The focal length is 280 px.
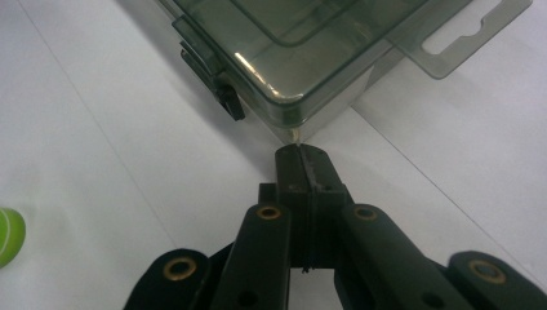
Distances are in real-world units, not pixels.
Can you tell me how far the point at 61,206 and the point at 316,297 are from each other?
11.5cm

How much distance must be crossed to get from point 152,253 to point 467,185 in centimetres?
12.6

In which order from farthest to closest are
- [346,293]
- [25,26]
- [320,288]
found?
[25,26] → [320,288] → [346,293]

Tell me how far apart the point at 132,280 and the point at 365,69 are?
11.6cm

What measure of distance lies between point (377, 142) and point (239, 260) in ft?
0.266

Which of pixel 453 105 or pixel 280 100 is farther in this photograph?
pixel 453 105

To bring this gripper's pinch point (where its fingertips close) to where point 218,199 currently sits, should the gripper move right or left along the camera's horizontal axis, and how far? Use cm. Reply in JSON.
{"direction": "left", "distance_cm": 3.1}

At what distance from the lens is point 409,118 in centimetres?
11.6

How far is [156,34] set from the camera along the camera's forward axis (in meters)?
0.145

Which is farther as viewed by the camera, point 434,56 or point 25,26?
point 25,26

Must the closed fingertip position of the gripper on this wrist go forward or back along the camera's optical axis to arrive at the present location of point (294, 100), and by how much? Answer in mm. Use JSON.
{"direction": "back", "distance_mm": 38}

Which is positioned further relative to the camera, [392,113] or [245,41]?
[392,113]

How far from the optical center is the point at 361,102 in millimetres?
120

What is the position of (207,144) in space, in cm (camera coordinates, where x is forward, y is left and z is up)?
(12.3, 2.9, 0.5)

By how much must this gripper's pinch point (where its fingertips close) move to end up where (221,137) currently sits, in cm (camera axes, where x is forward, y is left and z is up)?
(1.1, 3.2, 1.4)

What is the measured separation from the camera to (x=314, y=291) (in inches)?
3.98

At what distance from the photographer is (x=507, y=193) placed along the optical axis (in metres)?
0.103

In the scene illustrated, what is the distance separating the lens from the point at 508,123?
0.111m

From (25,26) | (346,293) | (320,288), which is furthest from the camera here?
(25,26)

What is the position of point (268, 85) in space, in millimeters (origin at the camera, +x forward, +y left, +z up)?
(76, 1, 19)

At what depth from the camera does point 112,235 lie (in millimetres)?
116

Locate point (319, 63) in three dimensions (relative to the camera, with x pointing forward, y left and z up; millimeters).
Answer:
(76, -13, 25)

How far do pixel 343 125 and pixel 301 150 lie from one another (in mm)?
24

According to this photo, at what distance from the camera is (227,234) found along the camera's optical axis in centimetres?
11.1

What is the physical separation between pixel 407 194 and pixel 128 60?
145 millimetres

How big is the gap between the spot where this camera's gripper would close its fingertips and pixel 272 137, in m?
0.018

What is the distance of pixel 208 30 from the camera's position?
0.276 ft
